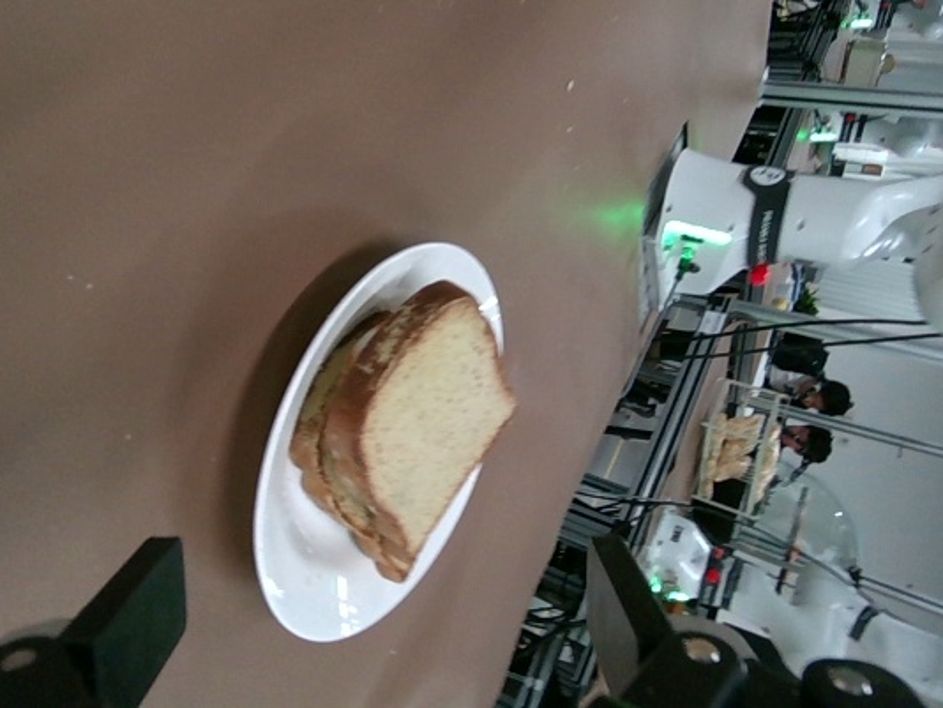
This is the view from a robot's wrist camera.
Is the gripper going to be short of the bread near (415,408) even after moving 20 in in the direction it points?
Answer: No.
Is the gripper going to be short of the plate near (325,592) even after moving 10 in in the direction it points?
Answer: No.
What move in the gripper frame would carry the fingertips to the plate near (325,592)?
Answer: Left: 1.9 in, then down: 4.7 in, then forward: 7.7 in.
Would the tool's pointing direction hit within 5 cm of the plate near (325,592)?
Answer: No.
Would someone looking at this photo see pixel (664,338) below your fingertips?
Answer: No.
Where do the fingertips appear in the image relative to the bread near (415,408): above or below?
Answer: Below.
